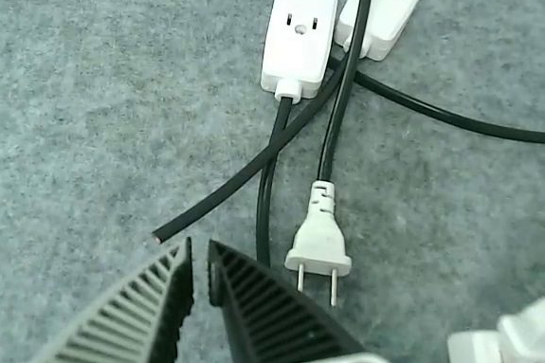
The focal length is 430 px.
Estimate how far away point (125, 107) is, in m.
0.174
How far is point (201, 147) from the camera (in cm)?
17.0
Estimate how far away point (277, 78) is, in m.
0.167
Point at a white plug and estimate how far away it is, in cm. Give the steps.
Pixel: (303, 14)
Opposite edges: (265, 40), (329, 51)
Size in pixels = sqrt((329 - 265)^2 + (51 - 40)^2) = 65 px
Real size: about 2.5 cm
Distance from the camera = focal length * real size / size in pixels = 430 * 2.5 / 65 = 16.5 cm
